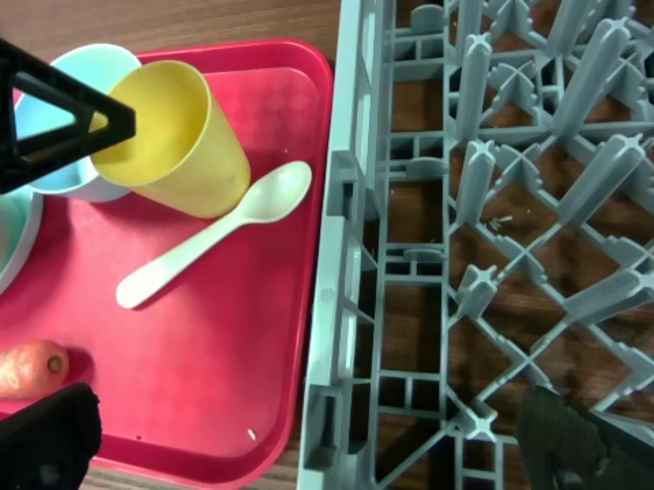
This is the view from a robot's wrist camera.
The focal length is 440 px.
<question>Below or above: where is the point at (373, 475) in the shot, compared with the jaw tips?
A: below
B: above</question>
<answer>A: below</answer>
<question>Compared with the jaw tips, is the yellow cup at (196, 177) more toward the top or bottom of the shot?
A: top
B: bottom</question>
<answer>A: top</answer>
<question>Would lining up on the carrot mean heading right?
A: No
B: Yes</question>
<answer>A: No</answer>
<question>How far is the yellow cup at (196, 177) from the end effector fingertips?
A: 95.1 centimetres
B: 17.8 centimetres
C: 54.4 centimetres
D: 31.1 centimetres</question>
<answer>B: 17.8 centimetres</answer>
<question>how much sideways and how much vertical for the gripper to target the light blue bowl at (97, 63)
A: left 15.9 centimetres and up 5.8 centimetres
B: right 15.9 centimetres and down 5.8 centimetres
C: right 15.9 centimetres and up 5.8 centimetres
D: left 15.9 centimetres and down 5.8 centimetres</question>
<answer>A: left 15.9 centimetres and up 5.8 centimetres</answer>
